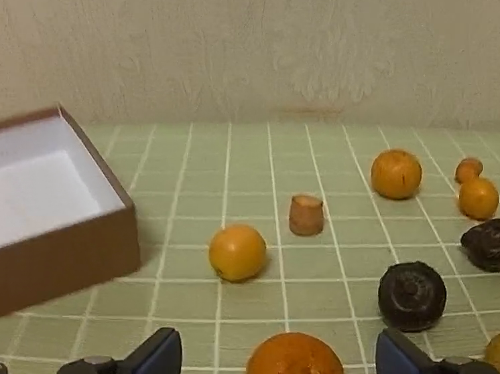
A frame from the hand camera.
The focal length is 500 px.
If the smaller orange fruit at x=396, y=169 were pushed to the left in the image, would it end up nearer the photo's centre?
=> Yes.
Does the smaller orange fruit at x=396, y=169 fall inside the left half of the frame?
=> No.
